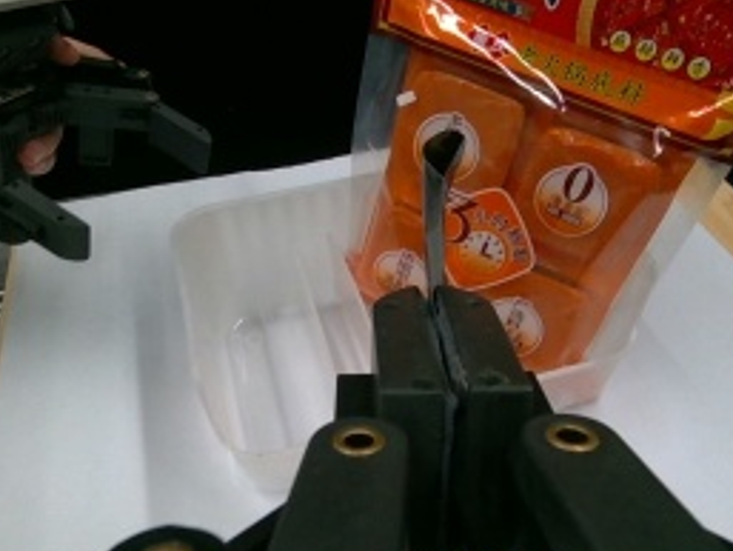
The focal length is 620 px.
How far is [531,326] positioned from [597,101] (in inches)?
4.77

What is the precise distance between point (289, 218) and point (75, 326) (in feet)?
0.551

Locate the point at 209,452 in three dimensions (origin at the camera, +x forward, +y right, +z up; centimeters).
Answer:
(34.3, -8.7, -9.9)

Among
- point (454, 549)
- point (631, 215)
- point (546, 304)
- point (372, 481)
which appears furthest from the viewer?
point (546, 304)

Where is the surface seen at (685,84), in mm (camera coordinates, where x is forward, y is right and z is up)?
(266, 138, 82)

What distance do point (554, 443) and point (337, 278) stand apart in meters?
0.338

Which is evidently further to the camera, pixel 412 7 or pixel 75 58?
pixel 75 58

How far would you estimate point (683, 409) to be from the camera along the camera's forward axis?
353 millimetres

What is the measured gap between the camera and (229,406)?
36.2cm

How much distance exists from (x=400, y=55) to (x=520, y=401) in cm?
27.0

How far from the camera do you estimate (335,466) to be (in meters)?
0.064

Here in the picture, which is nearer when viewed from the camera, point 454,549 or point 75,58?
point 454,549

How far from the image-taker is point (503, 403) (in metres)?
0.076

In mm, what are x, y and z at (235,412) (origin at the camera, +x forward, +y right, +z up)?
(361, -76, -80)

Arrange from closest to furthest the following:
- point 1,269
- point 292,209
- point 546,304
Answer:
1. point 546,304
2. point 292,209
3. point 1,269

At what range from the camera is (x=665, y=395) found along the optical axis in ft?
1.182

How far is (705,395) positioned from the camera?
360mm

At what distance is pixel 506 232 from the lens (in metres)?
0.323

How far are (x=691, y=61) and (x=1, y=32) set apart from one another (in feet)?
1.005

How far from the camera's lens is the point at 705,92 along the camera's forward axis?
10.40 inches

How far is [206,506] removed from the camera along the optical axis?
321 mm

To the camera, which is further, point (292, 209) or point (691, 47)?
point (292, 209)

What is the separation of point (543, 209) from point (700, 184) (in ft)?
0.232
